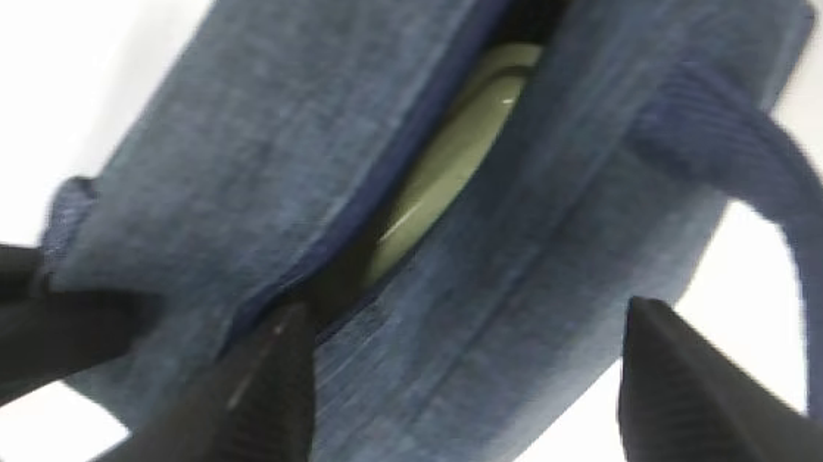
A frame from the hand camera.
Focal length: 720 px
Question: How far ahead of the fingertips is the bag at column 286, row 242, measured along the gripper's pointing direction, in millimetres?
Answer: 48

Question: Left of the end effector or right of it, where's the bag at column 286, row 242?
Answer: left

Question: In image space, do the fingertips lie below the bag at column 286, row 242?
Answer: yes

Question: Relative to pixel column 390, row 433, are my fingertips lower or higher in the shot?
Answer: higher

